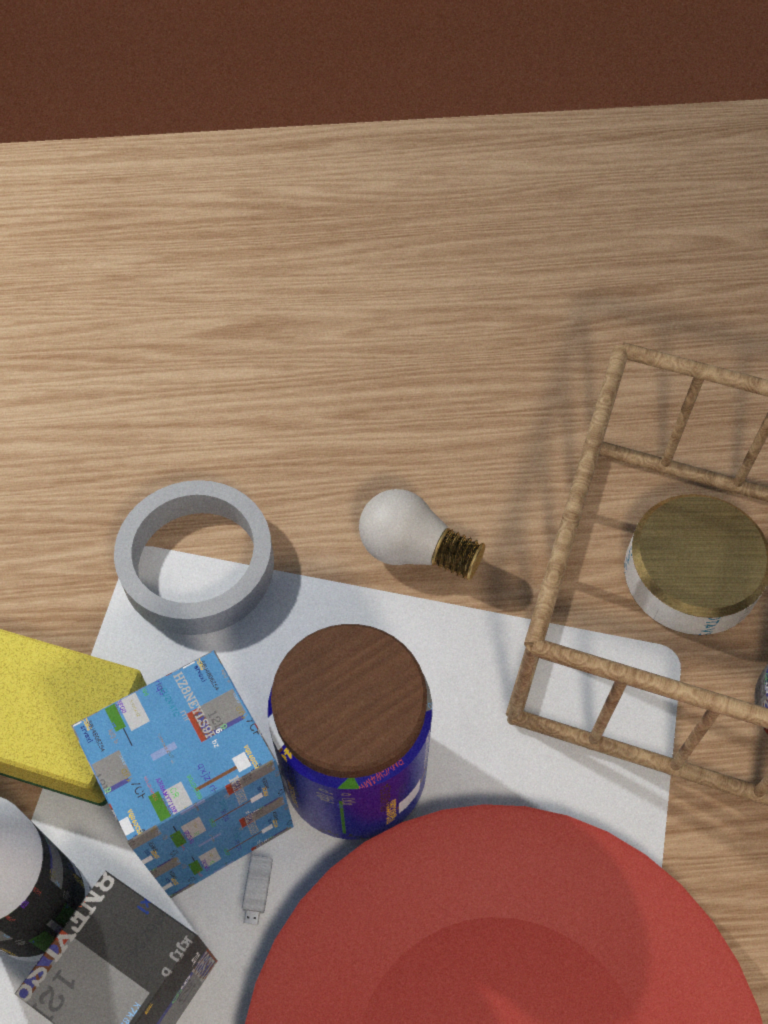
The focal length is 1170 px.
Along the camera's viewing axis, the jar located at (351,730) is 0.567 m out.
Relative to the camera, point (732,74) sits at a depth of 2.141 m.
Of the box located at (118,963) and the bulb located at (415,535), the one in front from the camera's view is the box.
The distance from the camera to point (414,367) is 0.828 m.
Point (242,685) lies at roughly 0.711 m from the camera.
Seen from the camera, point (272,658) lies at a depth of 0.719 m.
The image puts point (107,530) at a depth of 0.764 m.
